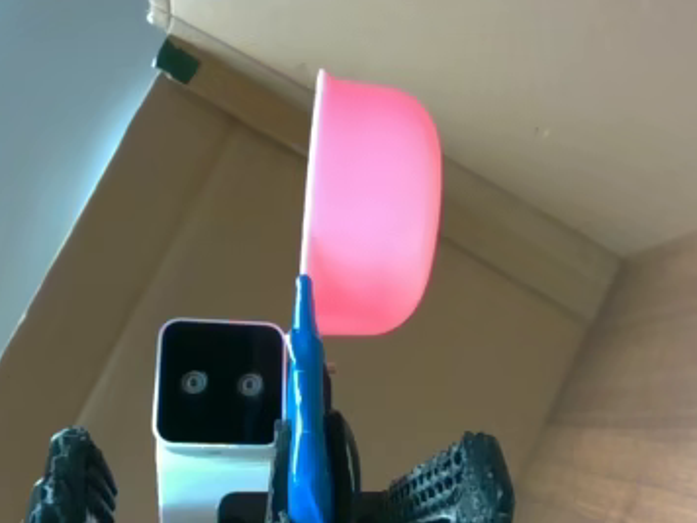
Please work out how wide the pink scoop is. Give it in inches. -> Approx. 1.3 in
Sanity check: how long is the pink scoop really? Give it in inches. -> Approx. 2.3 in
